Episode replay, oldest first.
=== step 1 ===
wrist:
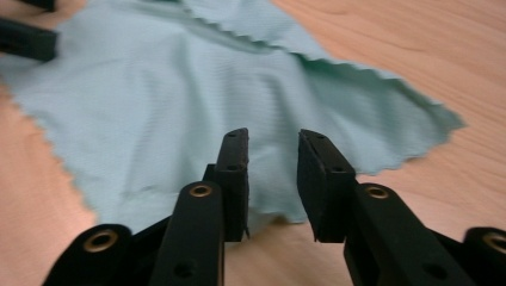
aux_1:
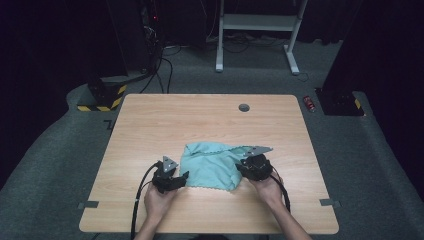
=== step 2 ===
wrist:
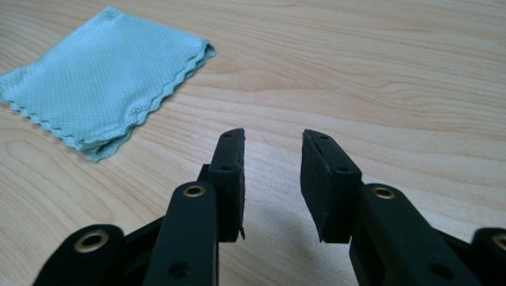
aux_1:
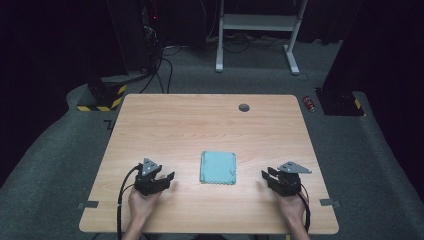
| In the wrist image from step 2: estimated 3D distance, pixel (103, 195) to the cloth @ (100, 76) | 4in |
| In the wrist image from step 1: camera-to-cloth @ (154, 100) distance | 7in |
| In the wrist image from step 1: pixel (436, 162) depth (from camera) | 6in |
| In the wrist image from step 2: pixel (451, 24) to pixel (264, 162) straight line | 8in |
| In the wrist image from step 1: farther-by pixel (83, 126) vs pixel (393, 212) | 4in |
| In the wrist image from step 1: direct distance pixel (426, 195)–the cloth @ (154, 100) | 7in |
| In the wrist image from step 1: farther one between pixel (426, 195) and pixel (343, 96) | pixel (343, 96) |
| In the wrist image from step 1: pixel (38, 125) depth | 7in |
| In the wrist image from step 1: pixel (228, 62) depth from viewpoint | 7in |
